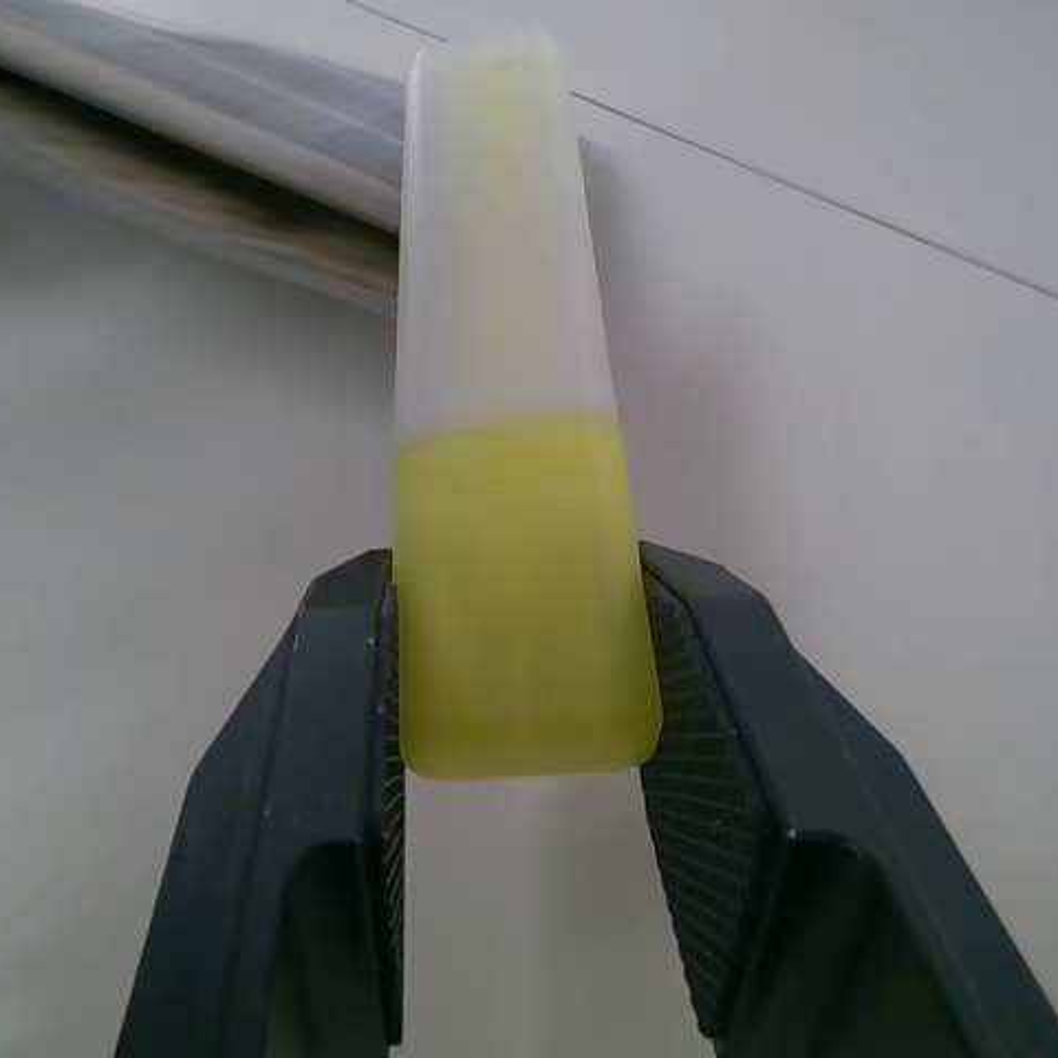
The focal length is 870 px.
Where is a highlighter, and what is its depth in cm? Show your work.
Location: (503, 417)
Edges: (396, 415), (614, 402)
Span in the image = √((614 - 396)² + (415 - 402)²) = 218 px
True span ≈ 2.4 cm
Distance = focal length · true span / span in the image = 870 · 2.4 / 218 = 9.6 cm
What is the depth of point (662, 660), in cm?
7.9
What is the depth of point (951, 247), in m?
0.23
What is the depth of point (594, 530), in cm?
8.7
